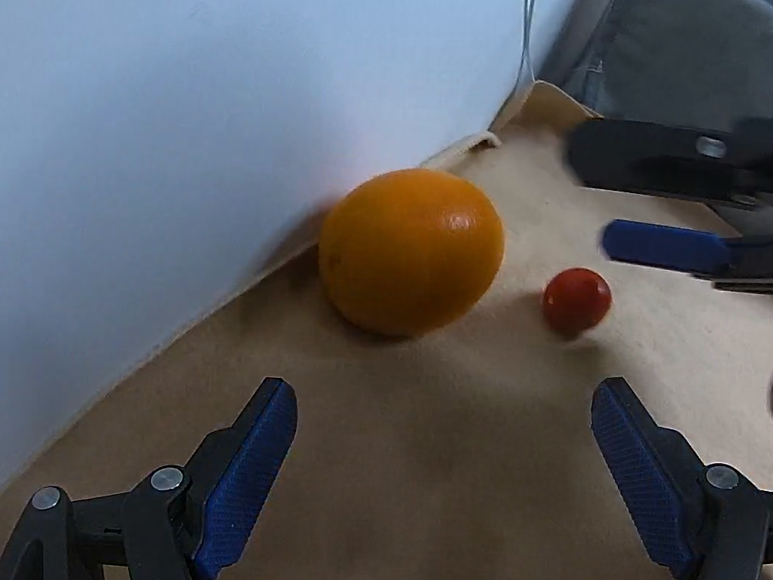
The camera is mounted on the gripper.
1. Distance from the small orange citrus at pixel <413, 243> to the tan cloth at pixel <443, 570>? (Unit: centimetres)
Approximately 10.8 centimetres.
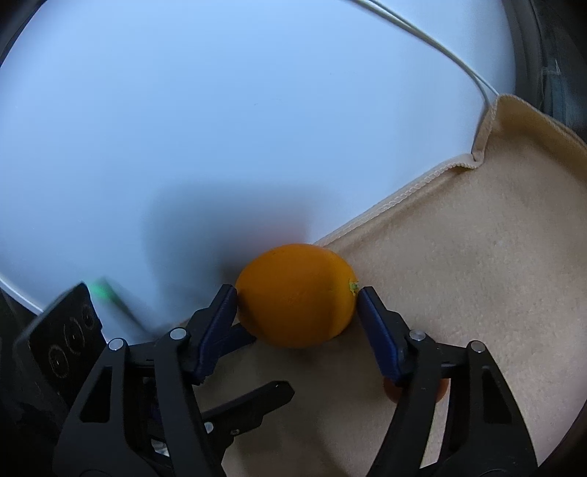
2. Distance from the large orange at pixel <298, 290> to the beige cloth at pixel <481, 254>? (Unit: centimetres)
Approximately 10.5 centimetres.
